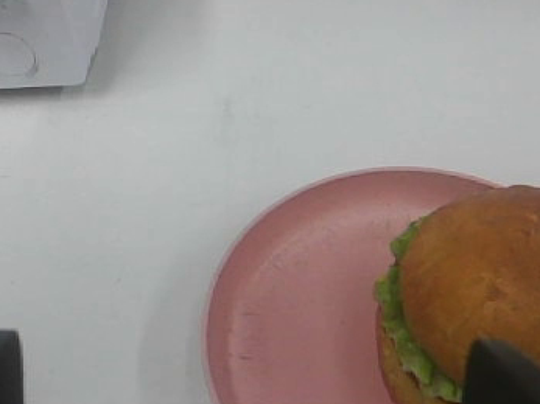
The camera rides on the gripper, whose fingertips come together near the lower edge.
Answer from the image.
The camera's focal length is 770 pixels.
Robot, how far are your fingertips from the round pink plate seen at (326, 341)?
25.9 cm.
